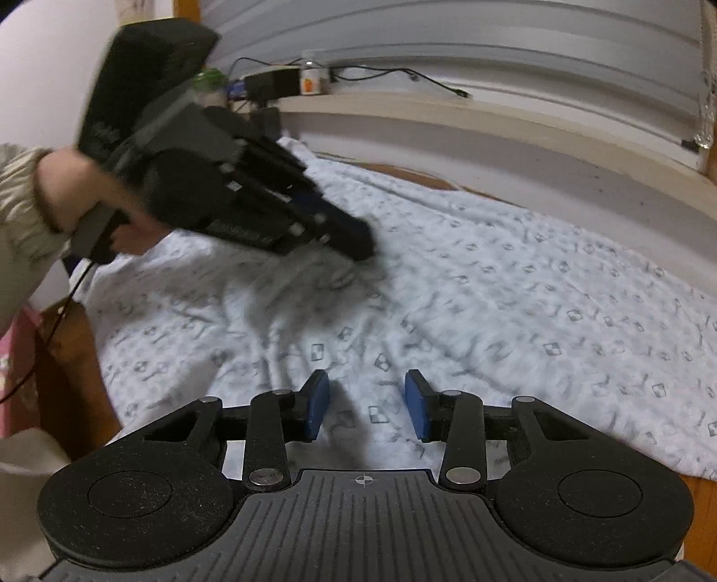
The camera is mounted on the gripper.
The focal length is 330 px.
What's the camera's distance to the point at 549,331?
187 millimetres or so.

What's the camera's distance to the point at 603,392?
148 millimetres or so.

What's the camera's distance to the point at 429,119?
347 millimetres or so.

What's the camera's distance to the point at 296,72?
509 millimetres or so.

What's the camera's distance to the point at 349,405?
152 millimetres or so.

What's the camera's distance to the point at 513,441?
79 millimetres or so.

